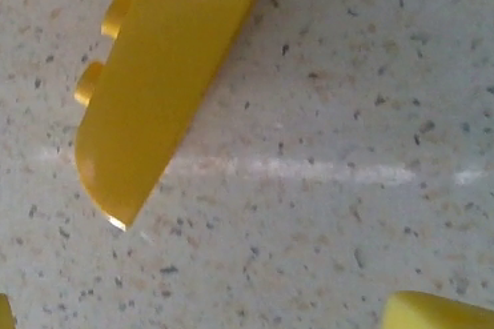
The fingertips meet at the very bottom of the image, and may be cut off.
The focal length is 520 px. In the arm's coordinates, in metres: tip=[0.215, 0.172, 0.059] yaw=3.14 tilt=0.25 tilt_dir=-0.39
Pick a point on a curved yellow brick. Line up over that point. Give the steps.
Curved yellow brick: at (167, 73)
Going straight down, the gripper lands at: (239, 188)
Offset right in the image ≈ -0.009 m
Offset up in the image ≈ 0.039 m
Image right, in the arm's axes = (cos(yaw), sin(yaw)) = (cos(3.14), sin(3.14)) = (-1.000, 0.002)
Image up, in the arm's axes = (-sin(yaw), cos(yaw)) = (-0.002, -1.000)
Move = offset right × image right + offset up × image up = -0.009 × (-1.000, 0.002) + 0.039 × (-0.002, -1.000) = (0.009, -0.039) m
New position = tip + move = (0.215, 0.172) + (0.009, -0.039) = (0.224, 0.133) m
Distance to move = √(0.009² + (-0.039)²) = 0.040 m
Already lined up (within 0.02 m)? 0.040 ≥ 0.02, so no
